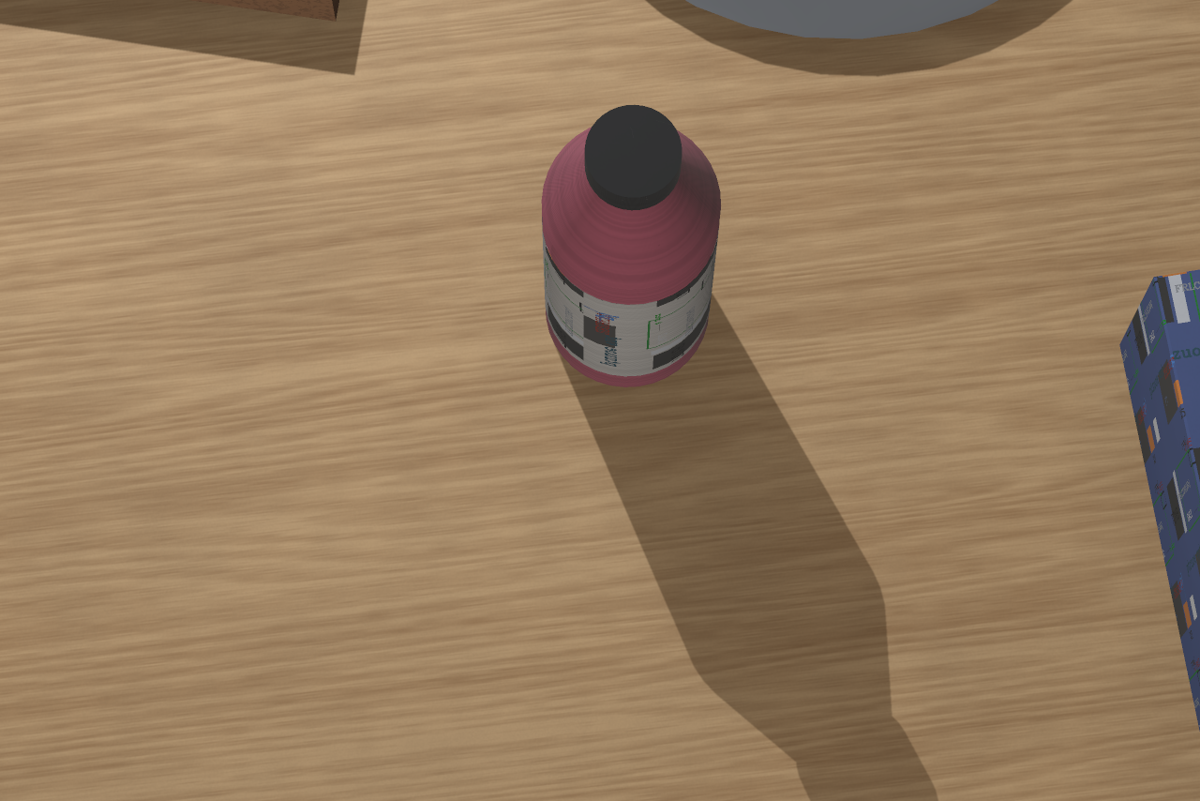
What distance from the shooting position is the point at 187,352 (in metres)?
1.349

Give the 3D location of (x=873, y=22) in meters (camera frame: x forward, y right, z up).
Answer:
(1.366, 0.097, 0.134)

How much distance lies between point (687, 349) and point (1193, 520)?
0.186 metres

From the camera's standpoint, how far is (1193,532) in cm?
127.0

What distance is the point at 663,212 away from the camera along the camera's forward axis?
47.42 inches

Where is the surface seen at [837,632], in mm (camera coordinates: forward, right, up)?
(1325, 82, -80)

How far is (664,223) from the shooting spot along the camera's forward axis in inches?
47.57

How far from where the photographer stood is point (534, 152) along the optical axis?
4.488 feet

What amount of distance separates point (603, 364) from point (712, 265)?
0.073 meters

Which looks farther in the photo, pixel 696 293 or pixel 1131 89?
pixel 1131 89

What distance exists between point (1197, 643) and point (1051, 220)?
165mm

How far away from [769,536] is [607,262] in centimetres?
15.5

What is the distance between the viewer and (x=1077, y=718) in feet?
4.322

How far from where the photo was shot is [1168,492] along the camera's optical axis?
1.303m

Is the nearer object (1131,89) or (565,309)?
(565,309)

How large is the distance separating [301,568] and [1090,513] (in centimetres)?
27.4

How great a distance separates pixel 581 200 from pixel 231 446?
0.643ft

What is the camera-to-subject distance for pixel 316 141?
4.491 feet

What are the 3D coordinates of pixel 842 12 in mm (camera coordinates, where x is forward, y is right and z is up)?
(1368, 86, 138)

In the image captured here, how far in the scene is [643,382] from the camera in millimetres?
1342
